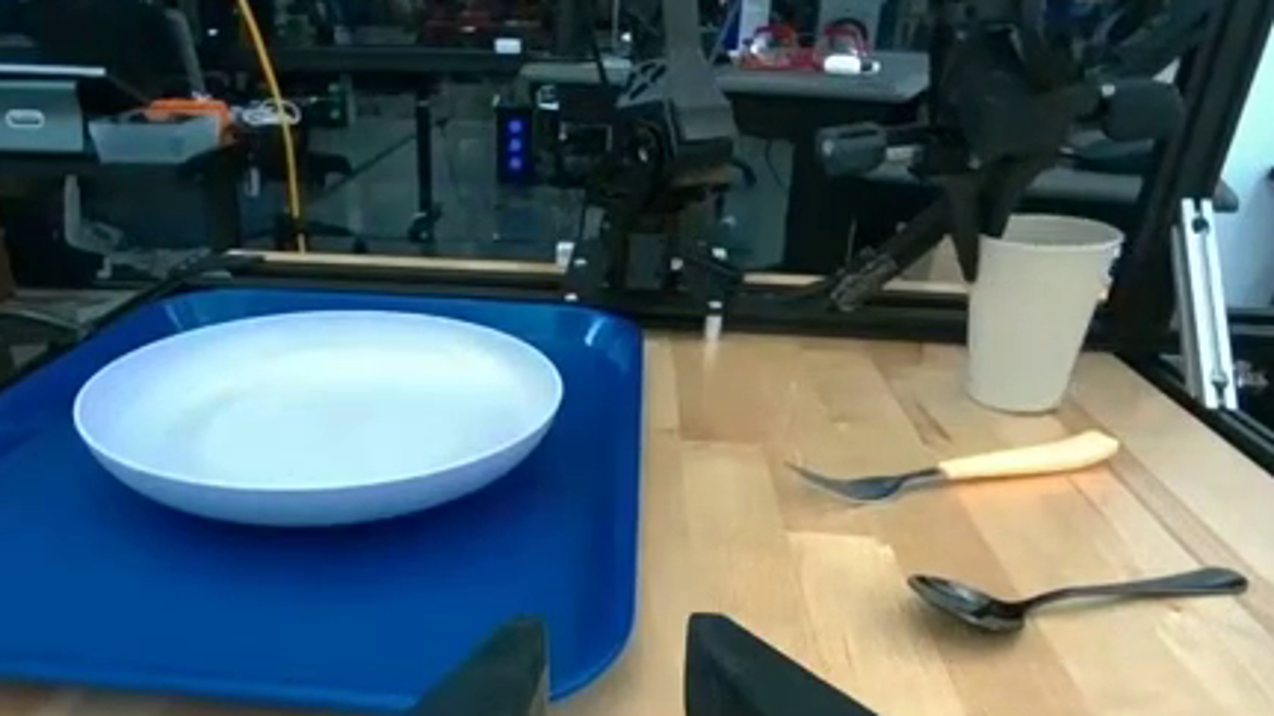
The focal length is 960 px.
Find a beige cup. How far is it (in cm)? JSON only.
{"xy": [1044, 264], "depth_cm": 56.2}
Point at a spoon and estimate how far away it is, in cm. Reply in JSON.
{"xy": [994, 613], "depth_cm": 38.3}
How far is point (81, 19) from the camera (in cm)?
227.2
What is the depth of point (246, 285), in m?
0.783
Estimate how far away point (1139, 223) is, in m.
0.682
